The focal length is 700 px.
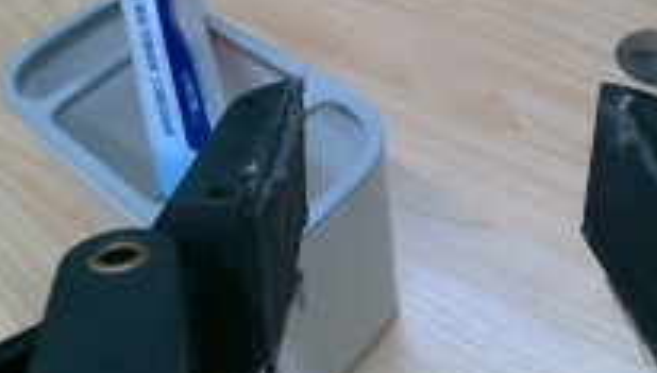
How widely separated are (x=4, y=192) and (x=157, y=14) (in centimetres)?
20.8

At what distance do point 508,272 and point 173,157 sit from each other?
0.514 ft

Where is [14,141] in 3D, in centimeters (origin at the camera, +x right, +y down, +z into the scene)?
(-17.7, -2.6, 40.9)

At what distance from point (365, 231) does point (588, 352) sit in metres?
0.119

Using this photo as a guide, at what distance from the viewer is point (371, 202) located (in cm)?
23.1

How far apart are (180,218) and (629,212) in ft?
0.182

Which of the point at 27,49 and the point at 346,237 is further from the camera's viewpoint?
the point at 27,49

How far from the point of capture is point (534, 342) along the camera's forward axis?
29.2 centimetres

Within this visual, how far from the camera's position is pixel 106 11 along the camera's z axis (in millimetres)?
287

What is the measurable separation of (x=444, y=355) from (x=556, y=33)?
209 mm

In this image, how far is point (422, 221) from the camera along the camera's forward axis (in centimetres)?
33.5

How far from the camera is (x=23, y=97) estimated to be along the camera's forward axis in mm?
266

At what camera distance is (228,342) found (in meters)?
0.080

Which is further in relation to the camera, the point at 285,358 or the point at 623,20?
the point at 623,20

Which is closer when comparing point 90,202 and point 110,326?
point 110,326

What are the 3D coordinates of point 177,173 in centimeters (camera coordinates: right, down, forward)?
(-5.3, -0.5, 25.4)

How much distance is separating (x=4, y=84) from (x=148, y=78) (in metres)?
0.066

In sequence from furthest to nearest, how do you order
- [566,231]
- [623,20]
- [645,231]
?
[623,20], [566,231], [645,231]

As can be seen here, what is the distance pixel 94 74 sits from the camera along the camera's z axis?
262 mm

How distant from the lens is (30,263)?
35.9 cm

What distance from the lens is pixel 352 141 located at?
238mm

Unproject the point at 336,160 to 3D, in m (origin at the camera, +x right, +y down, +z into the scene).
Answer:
(0.003, -0.009, 0.250)

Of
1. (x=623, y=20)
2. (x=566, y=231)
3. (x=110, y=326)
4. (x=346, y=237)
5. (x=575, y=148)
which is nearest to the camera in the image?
(x=110, y=326)
